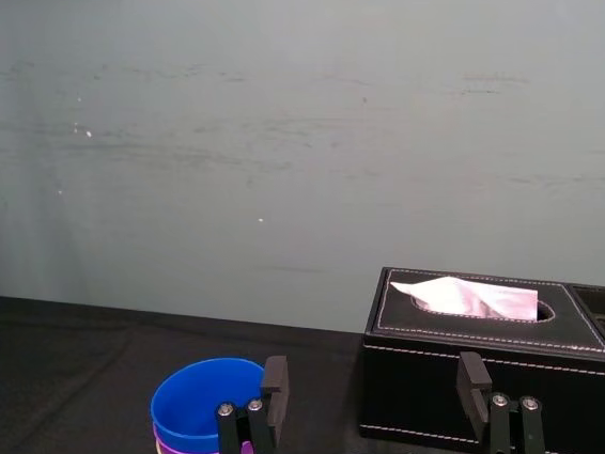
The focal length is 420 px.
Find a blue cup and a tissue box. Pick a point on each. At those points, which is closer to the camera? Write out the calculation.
Blue cup: at (186, 401), depth ≈ 24.5 cm
Tissue box: at (600, 358), depth ≈ 28.0 cm
Depths: 24.5 < 28.0
Closer to the camera: blue cup
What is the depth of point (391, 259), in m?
0.72
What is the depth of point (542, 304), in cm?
35.0
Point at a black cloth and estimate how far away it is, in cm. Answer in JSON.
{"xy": [83, 369], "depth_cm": 40.6}
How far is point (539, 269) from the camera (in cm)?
67.6
